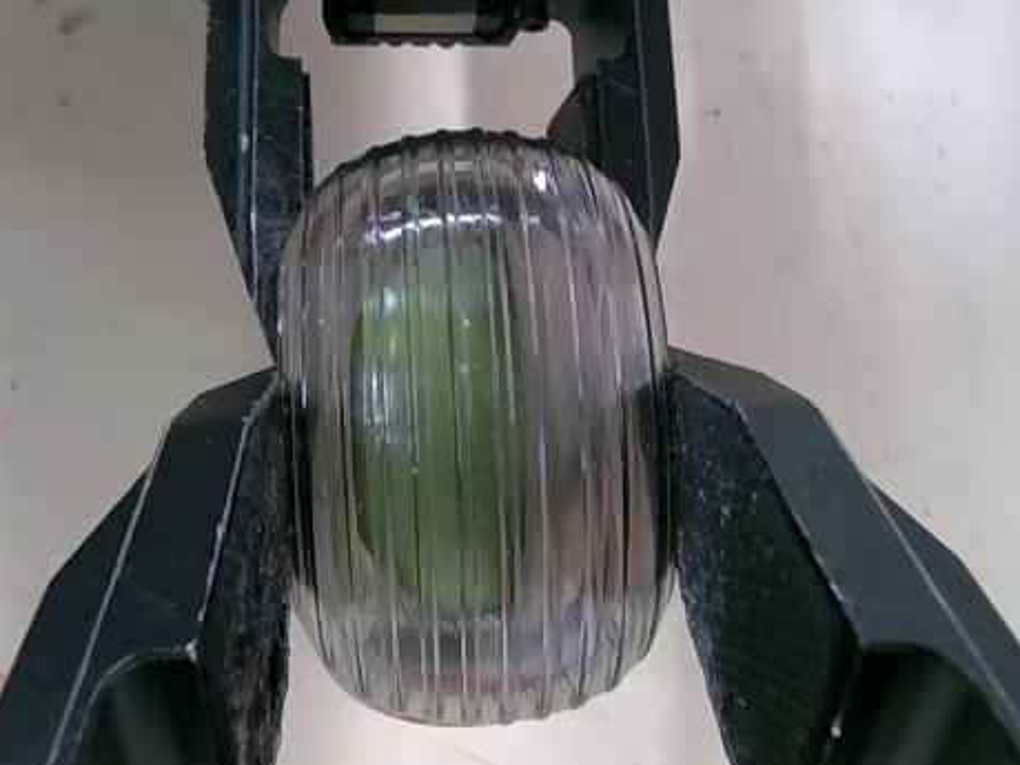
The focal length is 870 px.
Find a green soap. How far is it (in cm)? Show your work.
Location: (429, 426)
Edges: (435, 249), (435, 610)
Span in pixels = 610 − 249 = 361 px
True span ≈ 3.7 cm
Distance from the camera = focal length × true span ÷ span in pixels = 870 × 3.7 ÷ 361 = 8.9 cm
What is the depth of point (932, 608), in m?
0.060
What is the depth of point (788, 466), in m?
0.068
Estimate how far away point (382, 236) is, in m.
0.094
